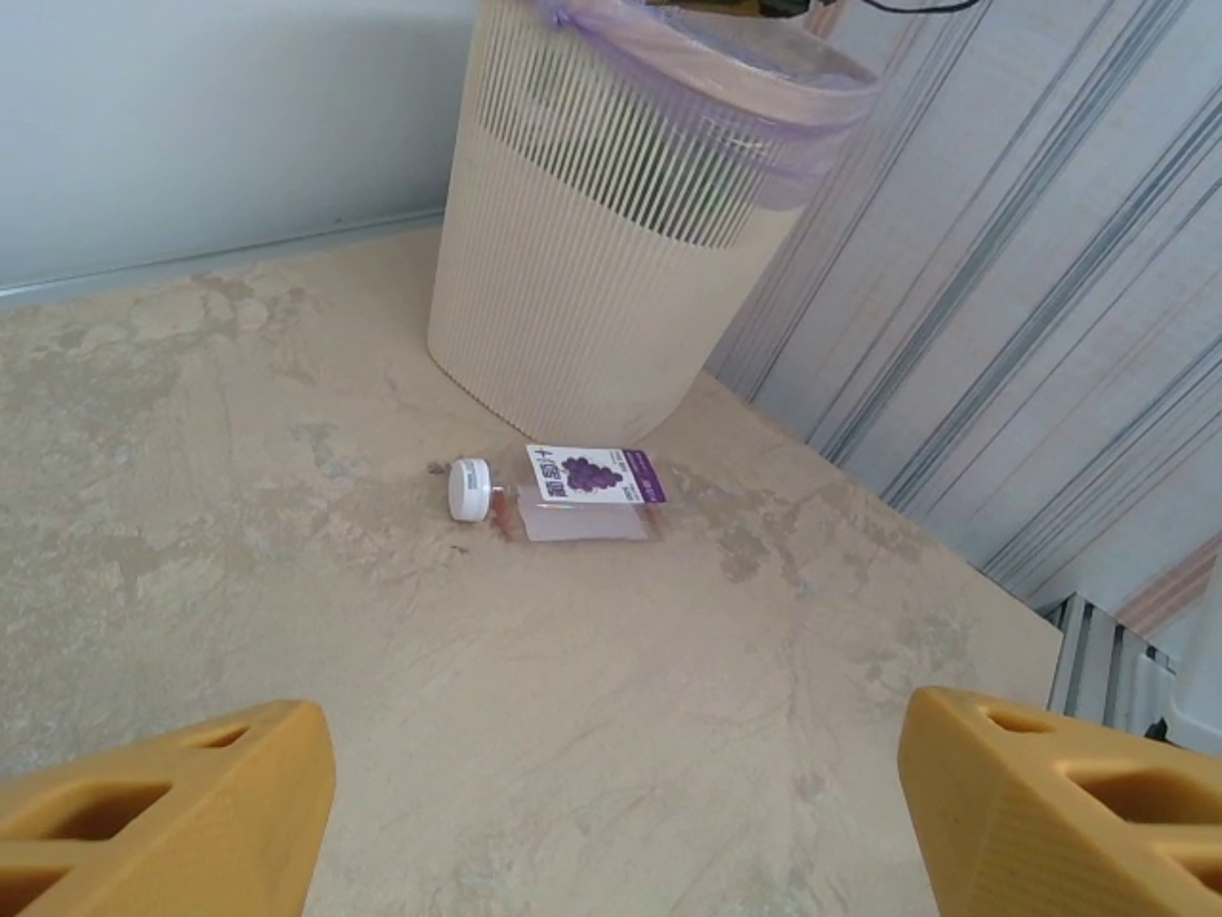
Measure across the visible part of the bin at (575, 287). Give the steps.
Real size ≈ 23.1 cm
Edge pixels: (447, 196), (777, 246)
Size in pixels = sqrt((777 - 447)^2 + (246 - 196)^2) = 334 px
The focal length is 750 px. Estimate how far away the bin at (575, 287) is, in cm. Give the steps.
Distance from the camera = focal length * real size / size in pixels = 750 * 23.1 / 334 = 51.9 cm
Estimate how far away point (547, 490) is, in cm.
48.0
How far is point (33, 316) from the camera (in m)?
0.495
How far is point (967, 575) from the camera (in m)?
0.646
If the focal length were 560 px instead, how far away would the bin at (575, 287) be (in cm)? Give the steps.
Distance from the camera = focal length * real size / size in pixels = 560 * 23.1 / 334 = 38.7 cm
